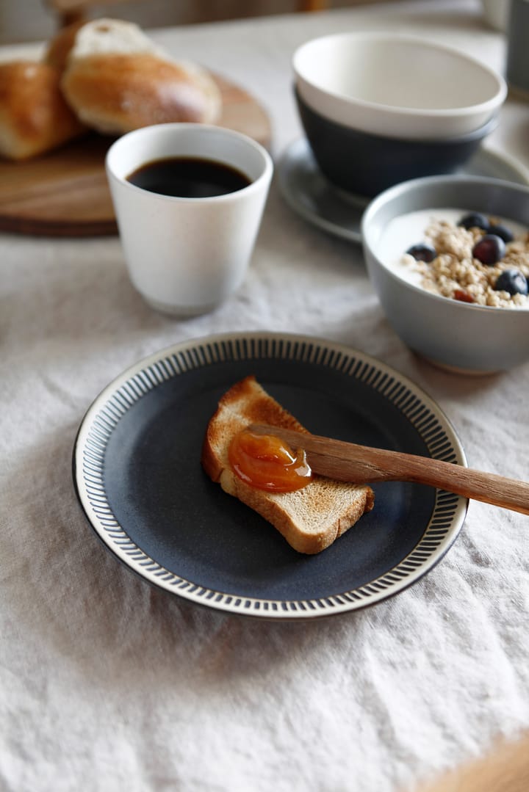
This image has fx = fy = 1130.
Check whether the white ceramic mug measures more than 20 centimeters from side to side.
no
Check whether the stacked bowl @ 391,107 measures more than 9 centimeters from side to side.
yes
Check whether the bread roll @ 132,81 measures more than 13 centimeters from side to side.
no
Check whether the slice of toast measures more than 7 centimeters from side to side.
no
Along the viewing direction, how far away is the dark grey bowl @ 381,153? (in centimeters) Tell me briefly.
I'd estimate 71 centimeters.
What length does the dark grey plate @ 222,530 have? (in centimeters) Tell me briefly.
Around 20 centimeters long.
